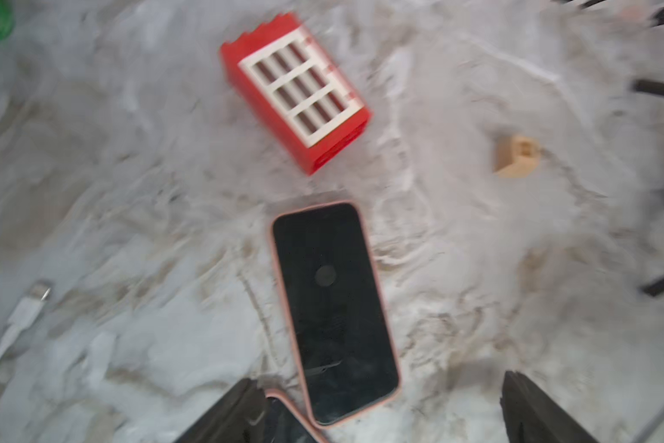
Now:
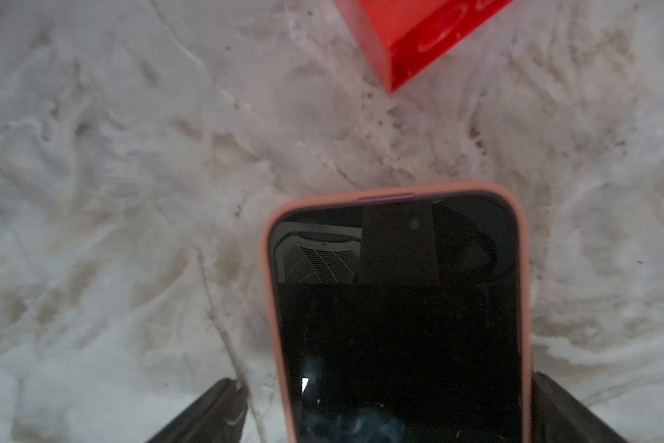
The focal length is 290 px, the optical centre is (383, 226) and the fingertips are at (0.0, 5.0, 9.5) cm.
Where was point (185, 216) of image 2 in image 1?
[225, 230]
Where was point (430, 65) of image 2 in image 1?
[323, 165]
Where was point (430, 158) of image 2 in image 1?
[327, 196]
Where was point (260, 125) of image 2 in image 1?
[259, 190]
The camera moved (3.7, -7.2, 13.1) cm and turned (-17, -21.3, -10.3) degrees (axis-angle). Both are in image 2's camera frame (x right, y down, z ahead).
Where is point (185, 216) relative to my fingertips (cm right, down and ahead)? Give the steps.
In image 1: (225, 230)
Lens distortion: small
Without the rotation = (225, 230) rotated by (17, 21.3, 10.3) degrees = (351, 128)
Disparity in x = 351 - 185 = 166 px
Pixels from centre = 351 - 383 = -32 px
Depth = (focal length * move right - pixels from centre * move ahead) / disparity = (290 * 3.7 - (-32) * 13.1) / 166 = (1073 - (-419.2)) / 166 = 1492.2 / 166 = 9.0 cm
Right of the camera = (x - centre x) * depth / focal length = (185 - 383) * 9.0 / 290 = -6.1 cm
Down from the camera = (y - centre y) * depth / focal length = (216 - 226) * 9.0 / 290 = -0.3 cm
From the fingertips = (right, down, depth) - fingertips = (-6.1, -0.3, 9.0) - (0.0, 5.0, 9.5) = (-6.1, -5.3, -0.5) cm
Between the fingers? no
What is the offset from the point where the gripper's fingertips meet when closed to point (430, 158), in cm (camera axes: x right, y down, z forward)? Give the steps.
In image 1: (327, 196)
Lens distortion: small
Without the rotation = (327, 196) rotated by (17, 21.3, 10.3) degrees = (451, 102)
Disparity in y = 102 - 158 = -56 px
Pixels from centre = 102 - 226 = -124 px
Depth = (focal length * move down - pixels from centre * move ahead) / disparity = (290 * (-7.2) - (-124) * 13.1) / (-56) = (-2088 - (-1624.4)) / (-56) = -463.6 / (-56) = 8.3 cm
Right of the camera ~ 1.4 cm
Down from the camera ~ -1.8 cm
From the fingertips = (right, down, depth) - fingertips = (1.4, -1.8, 8.3) - (0.0, 5.0, 9.5) = (1.4, -6.8, -1.2) cm
Between the fingers? no
